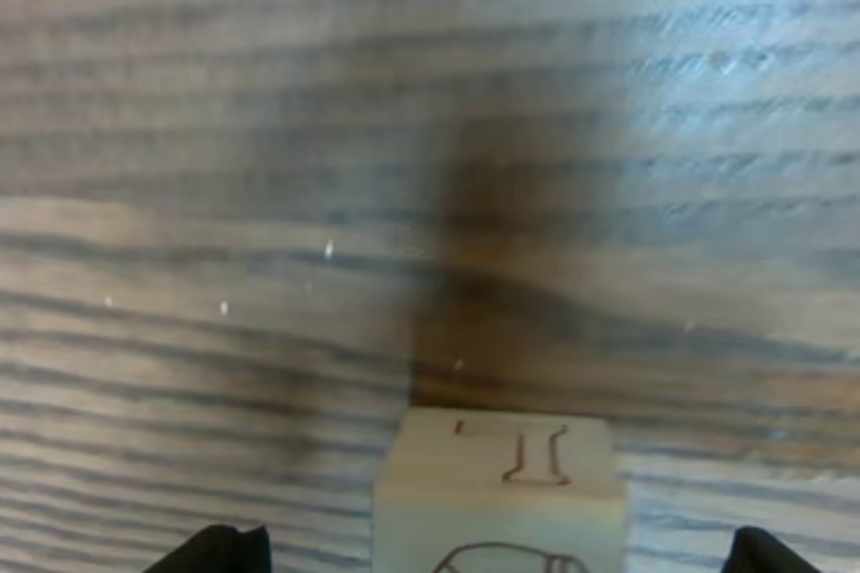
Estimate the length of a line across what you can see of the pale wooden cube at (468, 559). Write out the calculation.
True size ~ 2.9 cm
Opposite edges: (375, 553), (621, 569)
Size in pixels = sqrt((621 - 375)**2 + (569 - 553)**2) = 247 px
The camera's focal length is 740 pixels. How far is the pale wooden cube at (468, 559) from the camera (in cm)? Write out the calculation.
Depth = focal length * true size / size in pixels = 740 * 2.9 / 247 = 8.7 cm
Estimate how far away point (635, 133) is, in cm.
10.5
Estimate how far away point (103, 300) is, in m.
0.117
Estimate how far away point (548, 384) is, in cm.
11.3
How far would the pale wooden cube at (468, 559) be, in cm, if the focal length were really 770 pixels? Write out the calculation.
Depth = focal length * true size / size in pixels = 770 * 2.9 / 247 = 9.0 cm
